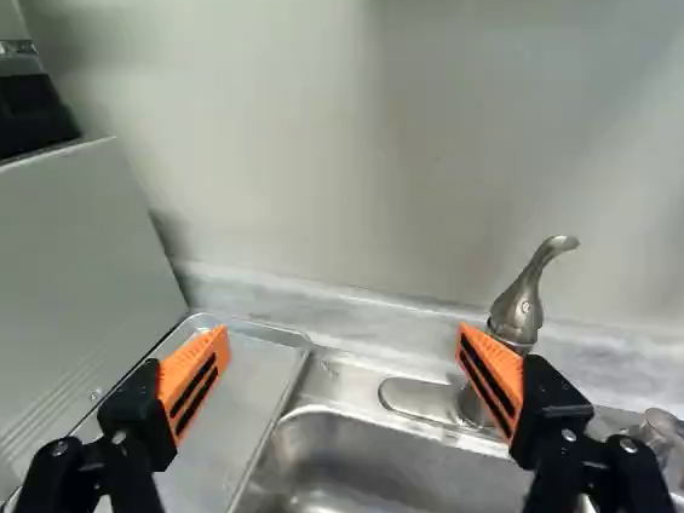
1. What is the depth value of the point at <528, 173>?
12.4 inches from the camera.
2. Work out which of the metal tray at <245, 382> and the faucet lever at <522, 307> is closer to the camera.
The faucet lever is nearer.
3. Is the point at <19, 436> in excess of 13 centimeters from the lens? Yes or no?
Yes
